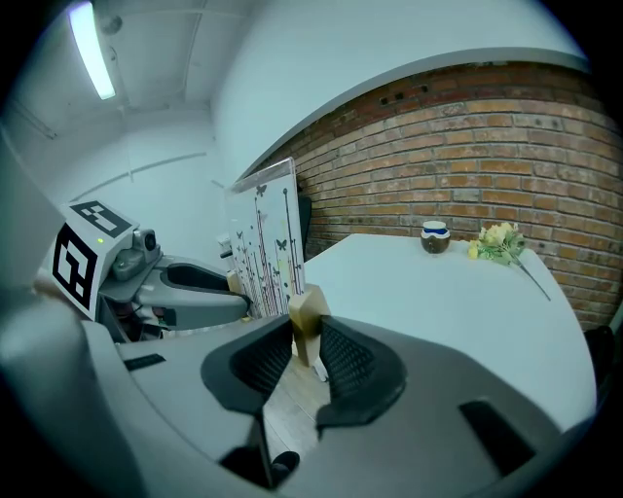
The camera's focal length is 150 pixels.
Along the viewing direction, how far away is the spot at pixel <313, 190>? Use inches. I'd say 40.5 inches.
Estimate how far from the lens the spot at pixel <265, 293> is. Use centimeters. Depth: 11.8 centimeters.
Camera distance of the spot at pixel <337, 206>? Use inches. It's 36.6 inches away.
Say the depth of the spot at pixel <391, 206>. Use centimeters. That's 67.6 centimeters.
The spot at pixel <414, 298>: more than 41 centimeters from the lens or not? no
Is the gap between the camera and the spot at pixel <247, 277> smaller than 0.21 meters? yes
